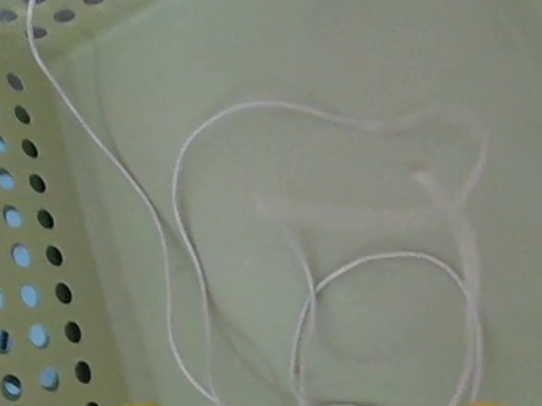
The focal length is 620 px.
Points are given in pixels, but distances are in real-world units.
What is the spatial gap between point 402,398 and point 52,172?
0.16 metres

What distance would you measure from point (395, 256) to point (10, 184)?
0.469 ft

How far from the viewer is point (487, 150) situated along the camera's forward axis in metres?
0.20

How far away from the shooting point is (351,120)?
21.5 centimetres

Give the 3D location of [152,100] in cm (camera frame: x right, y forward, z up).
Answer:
(-4.7, 25.0, 4.1)

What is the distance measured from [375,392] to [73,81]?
175 mm

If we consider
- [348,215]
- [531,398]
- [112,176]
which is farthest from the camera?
[112,176]

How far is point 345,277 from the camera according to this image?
21.0 cm

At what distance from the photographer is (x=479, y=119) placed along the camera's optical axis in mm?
197

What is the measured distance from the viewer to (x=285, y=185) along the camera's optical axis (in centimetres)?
22.3

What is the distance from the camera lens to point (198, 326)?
230 mm

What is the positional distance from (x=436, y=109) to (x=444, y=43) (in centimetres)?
2.3

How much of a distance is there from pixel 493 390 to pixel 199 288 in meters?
0.11

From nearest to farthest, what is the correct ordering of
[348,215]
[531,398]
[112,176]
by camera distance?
[531,398], [348,215], [112,176]

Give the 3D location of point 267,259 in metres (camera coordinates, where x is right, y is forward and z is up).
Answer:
(-0.001, 0.222, -0.020)

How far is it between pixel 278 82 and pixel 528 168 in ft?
0.31

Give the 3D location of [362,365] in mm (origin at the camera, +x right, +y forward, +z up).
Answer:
(31, 204, -54)

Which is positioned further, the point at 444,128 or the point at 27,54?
the point at 27,54

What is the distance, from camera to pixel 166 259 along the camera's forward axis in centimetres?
23.8

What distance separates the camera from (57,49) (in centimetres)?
26.1

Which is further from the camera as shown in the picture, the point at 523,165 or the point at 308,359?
the point at 308,359

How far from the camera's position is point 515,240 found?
189mm
